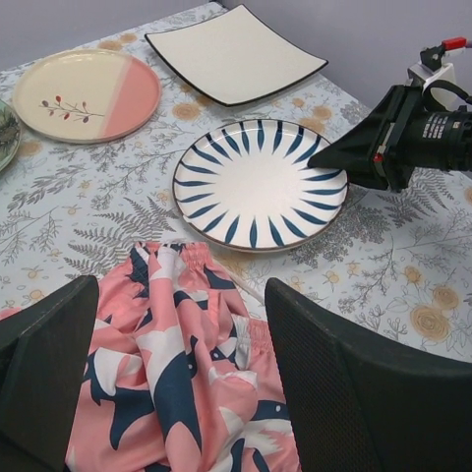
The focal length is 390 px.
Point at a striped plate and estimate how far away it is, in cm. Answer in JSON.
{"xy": [247, 191], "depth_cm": 47.2}
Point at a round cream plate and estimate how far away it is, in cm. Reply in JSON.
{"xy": [82, 95], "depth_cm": 55.2}
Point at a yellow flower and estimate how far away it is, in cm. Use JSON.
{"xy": [429, 322], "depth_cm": 39.9}
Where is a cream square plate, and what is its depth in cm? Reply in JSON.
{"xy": [230, 56], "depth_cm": 62.2}
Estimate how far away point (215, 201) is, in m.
0.459
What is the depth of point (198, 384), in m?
0.273
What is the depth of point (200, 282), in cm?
37.9
